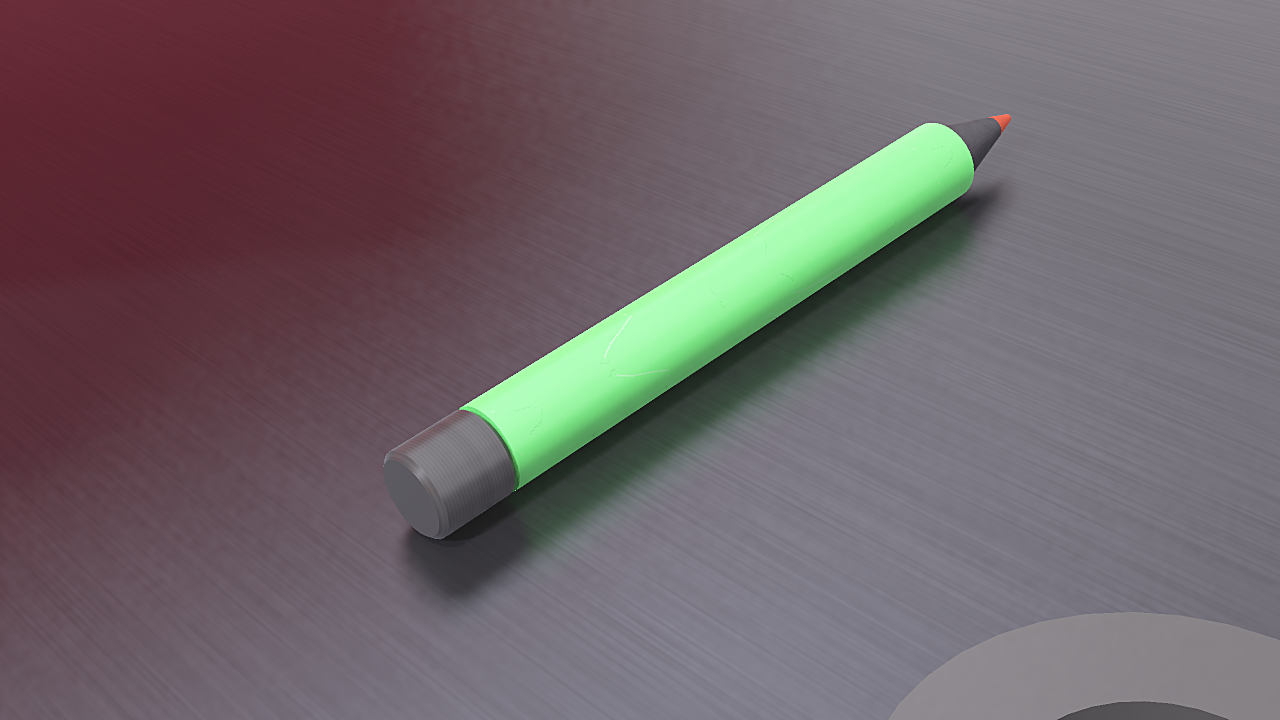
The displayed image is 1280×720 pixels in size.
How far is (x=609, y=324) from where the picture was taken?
258 mm

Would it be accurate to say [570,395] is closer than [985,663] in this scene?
No

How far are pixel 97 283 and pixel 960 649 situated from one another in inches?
7.55

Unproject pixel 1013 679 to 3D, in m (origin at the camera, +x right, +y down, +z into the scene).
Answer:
(0.041, 0.035, 0.180)

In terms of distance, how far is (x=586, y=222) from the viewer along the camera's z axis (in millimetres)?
318

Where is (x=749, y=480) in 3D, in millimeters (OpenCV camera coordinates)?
(16, 18, 246)

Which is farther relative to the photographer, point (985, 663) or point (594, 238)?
point (594, 238)

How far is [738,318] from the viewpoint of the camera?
0.267 m

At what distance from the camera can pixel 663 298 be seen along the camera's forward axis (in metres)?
0.263

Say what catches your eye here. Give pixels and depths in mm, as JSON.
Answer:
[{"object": "marker", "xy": [677, 328], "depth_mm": 260}]

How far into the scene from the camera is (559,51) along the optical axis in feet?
1.276

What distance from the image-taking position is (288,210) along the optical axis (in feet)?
1.108

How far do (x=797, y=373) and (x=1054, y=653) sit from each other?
9.2cm

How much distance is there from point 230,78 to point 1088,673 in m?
0.285

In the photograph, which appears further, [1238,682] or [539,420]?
[539,420]

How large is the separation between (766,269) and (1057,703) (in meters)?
0.110

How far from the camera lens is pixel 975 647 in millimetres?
185

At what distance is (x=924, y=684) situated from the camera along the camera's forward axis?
18.1 centimetres
